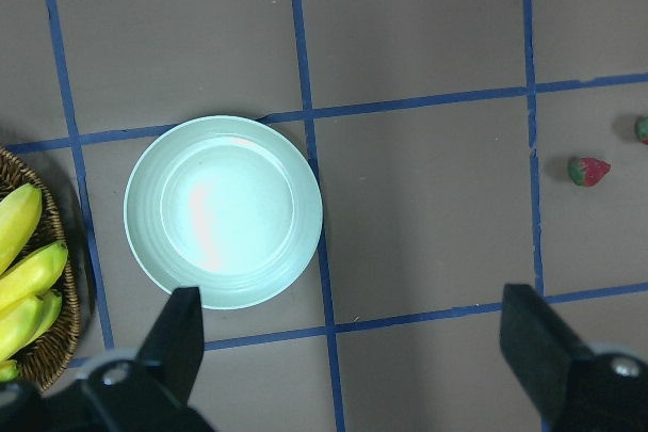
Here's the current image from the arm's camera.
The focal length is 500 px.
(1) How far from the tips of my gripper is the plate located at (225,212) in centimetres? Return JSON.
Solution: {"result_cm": 37.1}
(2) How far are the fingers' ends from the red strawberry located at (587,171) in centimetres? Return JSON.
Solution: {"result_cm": 44.9}
